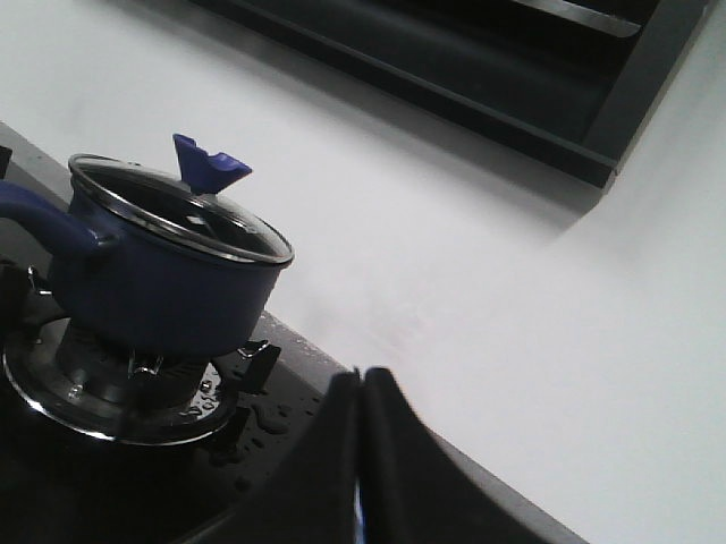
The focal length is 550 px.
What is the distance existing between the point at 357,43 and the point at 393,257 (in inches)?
9.67

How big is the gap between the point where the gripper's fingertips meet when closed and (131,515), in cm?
28.3

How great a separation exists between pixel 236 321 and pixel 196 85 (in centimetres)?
50.3

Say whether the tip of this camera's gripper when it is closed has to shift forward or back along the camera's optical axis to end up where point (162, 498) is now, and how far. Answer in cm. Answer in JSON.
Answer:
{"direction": "forward", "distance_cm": 23.5}

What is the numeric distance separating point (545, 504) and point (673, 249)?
11.40 inches

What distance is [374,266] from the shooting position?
0.665 m

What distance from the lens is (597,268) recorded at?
0.559m

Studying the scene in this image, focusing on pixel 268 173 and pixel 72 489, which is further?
pixel 268 173

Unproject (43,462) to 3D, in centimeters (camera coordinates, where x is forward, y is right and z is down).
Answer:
(34.1, -19.7, 12.3)

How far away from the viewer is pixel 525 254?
58.9 cm

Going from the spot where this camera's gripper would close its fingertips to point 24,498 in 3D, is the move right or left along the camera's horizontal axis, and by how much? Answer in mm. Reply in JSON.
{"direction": "left", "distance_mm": 192}

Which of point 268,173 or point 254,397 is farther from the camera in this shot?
point 268,173

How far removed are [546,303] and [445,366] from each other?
0.436ft

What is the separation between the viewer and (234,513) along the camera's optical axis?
7.0 cm

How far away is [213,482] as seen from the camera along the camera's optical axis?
1.253 ft

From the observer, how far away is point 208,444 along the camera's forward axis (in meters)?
0.413

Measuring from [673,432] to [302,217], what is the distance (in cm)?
46.8

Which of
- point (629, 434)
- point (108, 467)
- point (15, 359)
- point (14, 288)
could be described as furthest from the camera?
point (629, 434)

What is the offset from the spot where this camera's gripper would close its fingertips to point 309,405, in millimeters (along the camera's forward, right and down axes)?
(407, -56, 105)

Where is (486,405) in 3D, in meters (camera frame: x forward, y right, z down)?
(0.608, 0.130, 0.158)

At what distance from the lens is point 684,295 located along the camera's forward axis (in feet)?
1.726

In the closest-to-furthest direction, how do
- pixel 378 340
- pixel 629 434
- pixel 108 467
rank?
pixel 108 467, pixel 629 434, pixel 378 340

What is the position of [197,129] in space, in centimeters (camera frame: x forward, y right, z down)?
(78.9, -24.0, -18.5)

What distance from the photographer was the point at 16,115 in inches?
37.94

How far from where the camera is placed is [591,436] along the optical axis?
1.846 ft

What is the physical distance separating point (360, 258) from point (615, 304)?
11.21 inches

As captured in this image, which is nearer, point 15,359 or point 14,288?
point 15,359
